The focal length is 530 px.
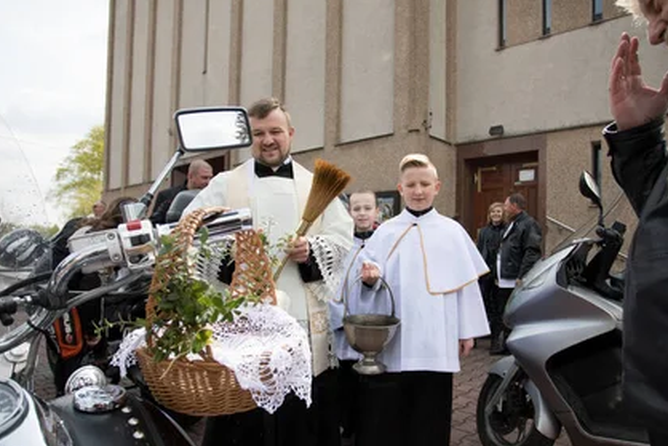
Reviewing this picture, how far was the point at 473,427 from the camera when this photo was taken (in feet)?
13.7

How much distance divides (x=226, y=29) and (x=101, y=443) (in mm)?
14786

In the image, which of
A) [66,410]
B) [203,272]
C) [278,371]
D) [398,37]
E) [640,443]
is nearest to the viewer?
[66,410]

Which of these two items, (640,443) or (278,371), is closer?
(278,371)

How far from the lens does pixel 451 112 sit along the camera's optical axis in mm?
10141

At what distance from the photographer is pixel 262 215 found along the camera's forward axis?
281 centimetres

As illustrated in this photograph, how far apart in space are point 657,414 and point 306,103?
11.4m

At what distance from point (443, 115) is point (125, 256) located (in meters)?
9.28

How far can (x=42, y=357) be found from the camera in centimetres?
612

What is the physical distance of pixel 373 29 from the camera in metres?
10.5

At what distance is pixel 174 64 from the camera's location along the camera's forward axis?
1646cm

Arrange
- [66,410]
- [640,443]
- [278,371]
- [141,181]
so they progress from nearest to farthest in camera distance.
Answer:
[66,410]
[278,371]
[640,443]
[141,181]

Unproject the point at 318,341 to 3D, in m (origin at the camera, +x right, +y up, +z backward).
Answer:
(-0.08, -0.62, -2.75)

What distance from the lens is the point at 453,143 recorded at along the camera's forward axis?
10.1 metres

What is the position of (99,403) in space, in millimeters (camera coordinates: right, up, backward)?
(-506, -392, -1153)

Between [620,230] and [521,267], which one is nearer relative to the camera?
[620,230]

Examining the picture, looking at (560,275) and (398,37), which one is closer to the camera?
(560,275)

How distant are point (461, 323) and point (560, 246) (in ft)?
2.82

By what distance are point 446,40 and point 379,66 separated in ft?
4.45

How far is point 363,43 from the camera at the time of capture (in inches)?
420

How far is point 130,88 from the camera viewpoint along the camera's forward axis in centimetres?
1913

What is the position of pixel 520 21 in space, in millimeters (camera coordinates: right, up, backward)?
(3264, 3509, -9399)

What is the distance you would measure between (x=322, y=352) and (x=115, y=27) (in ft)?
69.1
